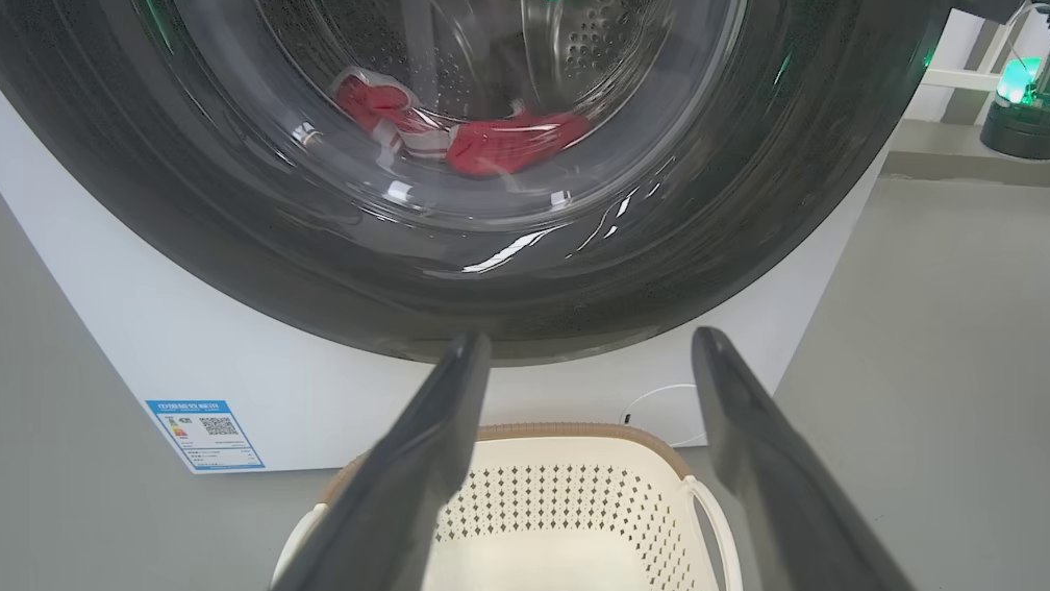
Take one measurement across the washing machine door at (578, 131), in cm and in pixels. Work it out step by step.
Physical span ≈ 45.1 cm
Edges: (33, 131), (892, 131)
Span in the image = 892 - 33 = 859 px
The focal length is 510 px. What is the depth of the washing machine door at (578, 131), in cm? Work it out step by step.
Distance from the camera = focal length × physical span / span in the image = 510 × 45.1 / 859 = 26.8 cm
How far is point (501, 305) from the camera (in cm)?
35.1
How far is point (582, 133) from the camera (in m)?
0.380
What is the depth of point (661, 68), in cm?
33.0
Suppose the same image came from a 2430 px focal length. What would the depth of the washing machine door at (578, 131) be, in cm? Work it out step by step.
Distance from the camera = focal length × physical span / span in the image = 2430 × 45.1 / 859 = 127.6 cm
